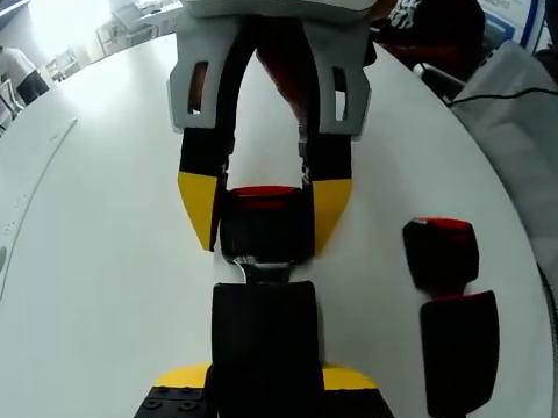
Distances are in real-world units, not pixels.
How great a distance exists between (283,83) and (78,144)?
10.14 inches

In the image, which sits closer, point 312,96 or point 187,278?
point 312,96

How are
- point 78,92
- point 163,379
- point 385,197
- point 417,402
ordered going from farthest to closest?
point 78,92
point 385,197
point 417,402
point 163,379

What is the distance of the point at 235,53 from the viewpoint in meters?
0.104

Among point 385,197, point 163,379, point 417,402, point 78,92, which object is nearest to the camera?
point 163,379

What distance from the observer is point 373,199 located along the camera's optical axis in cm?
17.0

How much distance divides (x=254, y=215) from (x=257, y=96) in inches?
6.54

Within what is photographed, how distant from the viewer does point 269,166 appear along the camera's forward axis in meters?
0.184

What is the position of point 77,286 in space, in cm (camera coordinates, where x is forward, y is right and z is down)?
(12.6, -14.4, 4.9)

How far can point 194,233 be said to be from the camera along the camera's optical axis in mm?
151

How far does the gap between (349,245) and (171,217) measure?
119 mm

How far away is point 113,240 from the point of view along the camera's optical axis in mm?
147

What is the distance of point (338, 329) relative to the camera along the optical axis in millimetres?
120

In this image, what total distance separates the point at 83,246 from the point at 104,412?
0.123m

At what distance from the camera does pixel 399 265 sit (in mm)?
142

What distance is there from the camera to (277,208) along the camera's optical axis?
135 mm

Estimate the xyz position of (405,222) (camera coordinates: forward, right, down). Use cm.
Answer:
(16.0, 9.0, 0.7)

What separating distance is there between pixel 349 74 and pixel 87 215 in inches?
8.27

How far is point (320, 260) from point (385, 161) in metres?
0.109

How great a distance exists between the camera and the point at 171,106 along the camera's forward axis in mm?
109

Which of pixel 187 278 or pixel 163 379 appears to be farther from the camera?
pixel 187 278

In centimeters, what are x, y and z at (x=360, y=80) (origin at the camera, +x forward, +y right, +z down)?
(10.6, 4.1, -6.5)

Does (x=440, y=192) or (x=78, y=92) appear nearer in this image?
(x=440, y=192)
